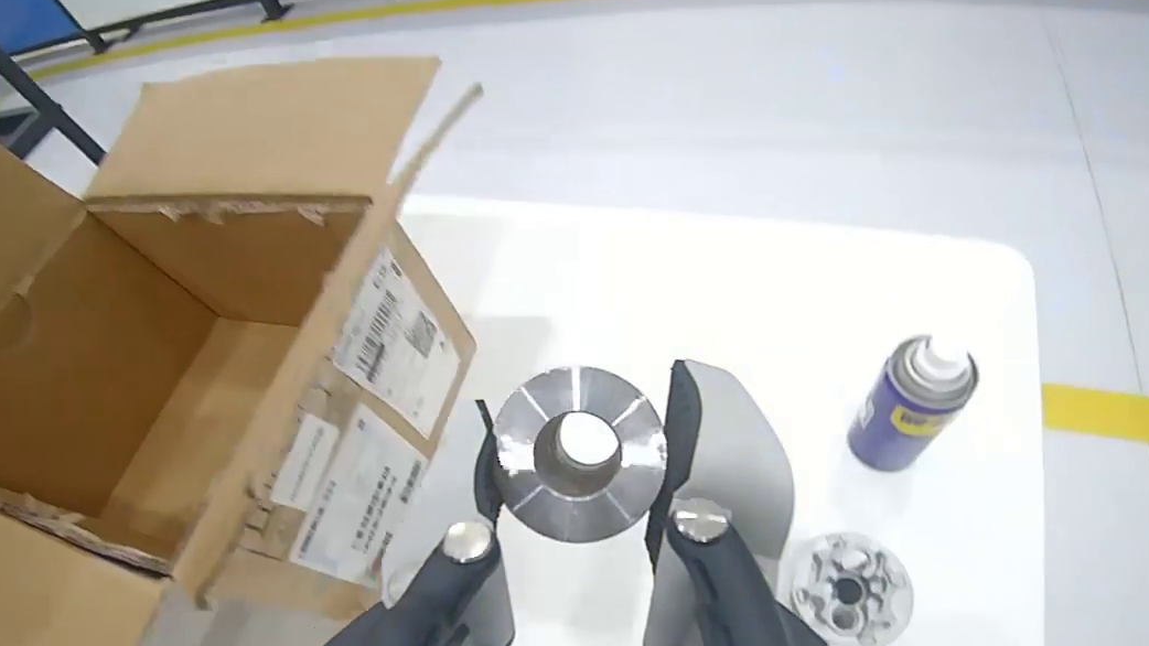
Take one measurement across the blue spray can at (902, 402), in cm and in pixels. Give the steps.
True size ~ 4.2 cm
Edges: (873, 386), (946, 426)
Apparent size = sqrt((946 - 873)**2 + (426 - 386)**2) = 83 px
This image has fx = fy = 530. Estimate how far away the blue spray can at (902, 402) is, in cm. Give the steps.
Distance = focal length * true size / apparent size = 530 * 4.2 / 83 = 26.8 cm
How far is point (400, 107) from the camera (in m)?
0.343
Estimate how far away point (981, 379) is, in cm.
35.2
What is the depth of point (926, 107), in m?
1.383
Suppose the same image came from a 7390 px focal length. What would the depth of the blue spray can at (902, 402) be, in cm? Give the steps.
Distance = focal length * true size / apparent size = 7390 * 4.2 / 83 = 374.0 cm
